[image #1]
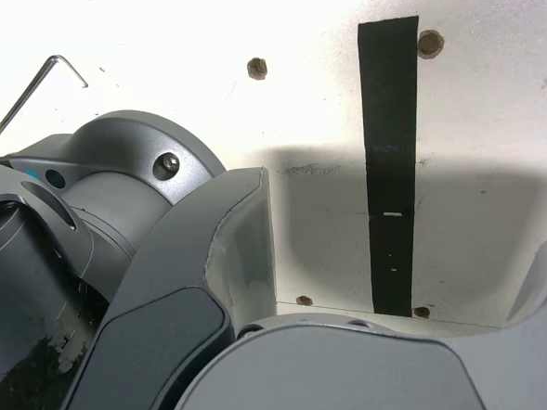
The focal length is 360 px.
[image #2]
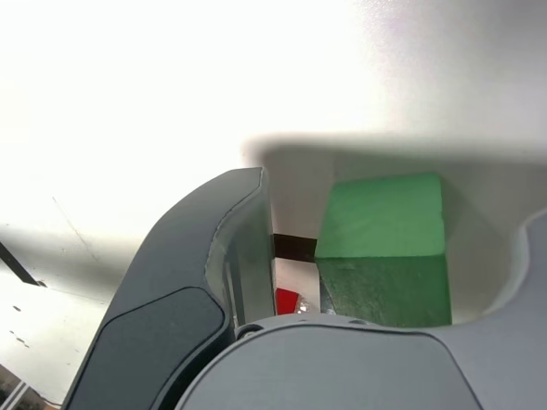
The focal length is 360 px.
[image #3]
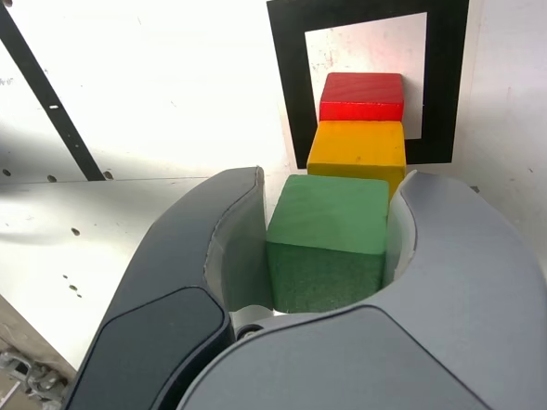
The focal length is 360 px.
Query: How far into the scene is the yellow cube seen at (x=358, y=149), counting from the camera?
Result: 6.3 inches
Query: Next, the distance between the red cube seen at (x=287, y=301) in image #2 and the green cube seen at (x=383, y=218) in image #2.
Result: 4.0 inches
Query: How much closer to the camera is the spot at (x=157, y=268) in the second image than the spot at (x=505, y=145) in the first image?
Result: 2.2 inches
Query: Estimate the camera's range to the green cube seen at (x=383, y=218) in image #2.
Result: 4.8 inches
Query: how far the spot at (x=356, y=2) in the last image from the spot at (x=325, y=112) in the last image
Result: 2.3 inches
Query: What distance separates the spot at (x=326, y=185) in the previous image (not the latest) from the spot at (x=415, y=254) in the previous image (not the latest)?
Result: 2.0 inches
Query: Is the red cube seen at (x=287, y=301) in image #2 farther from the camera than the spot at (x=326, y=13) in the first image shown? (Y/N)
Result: Y
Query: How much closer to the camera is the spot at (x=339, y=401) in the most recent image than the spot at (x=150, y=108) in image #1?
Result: 4.8 inches
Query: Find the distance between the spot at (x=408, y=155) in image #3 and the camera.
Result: 9.1 inches
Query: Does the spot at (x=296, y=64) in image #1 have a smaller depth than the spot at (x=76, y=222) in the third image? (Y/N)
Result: Y
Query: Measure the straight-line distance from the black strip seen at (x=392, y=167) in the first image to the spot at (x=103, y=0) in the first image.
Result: 5.5 inches
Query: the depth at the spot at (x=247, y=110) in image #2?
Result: 5.4 inches
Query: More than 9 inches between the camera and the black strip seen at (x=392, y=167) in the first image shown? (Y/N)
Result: N
